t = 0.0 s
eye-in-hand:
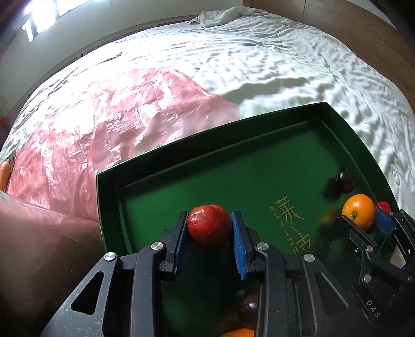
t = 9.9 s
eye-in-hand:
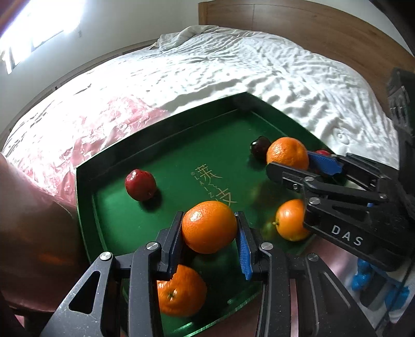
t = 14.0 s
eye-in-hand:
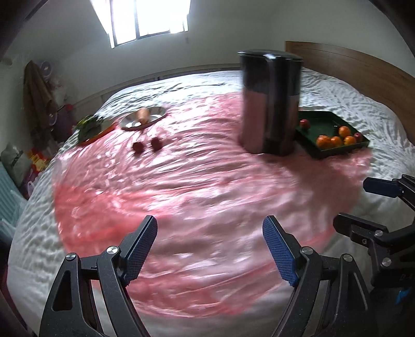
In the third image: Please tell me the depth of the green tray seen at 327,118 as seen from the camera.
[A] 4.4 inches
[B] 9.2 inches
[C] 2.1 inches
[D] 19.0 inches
D
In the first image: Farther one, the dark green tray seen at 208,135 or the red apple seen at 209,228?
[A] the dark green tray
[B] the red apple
A
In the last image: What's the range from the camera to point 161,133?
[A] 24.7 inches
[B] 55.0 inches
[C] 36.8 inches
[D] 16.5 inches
D
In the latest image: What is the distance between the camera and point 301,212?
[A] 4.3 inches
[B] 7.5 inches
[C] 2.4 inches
B
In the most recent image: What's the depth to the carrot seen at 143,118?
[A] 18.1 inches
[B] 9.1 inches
A
